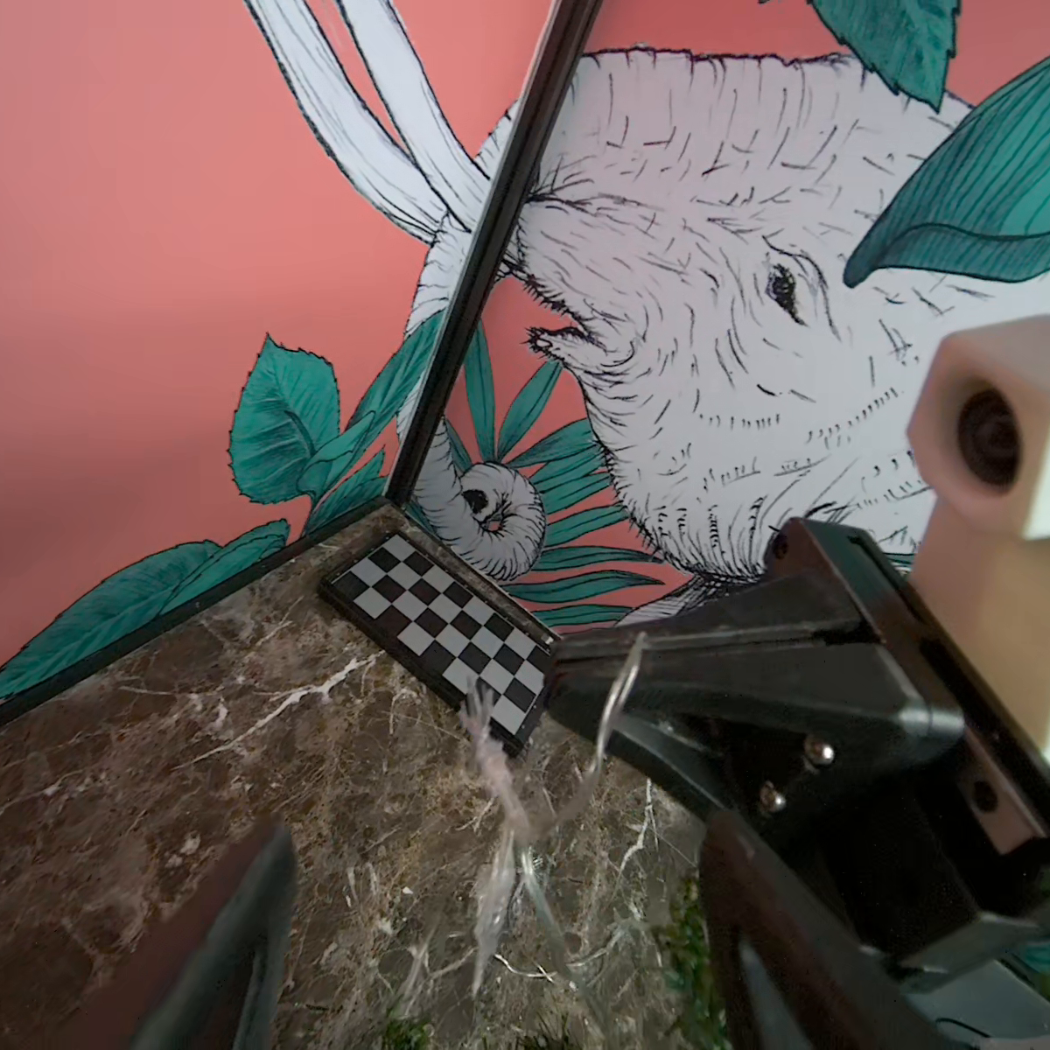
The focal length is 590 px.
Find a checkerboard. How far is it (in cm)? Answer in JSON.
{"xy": [412, 606], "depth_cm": 69.2}
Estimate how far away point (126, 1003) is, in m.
0.061
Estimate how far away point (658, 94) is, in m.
0.590
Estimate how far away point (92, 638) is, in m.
0.551
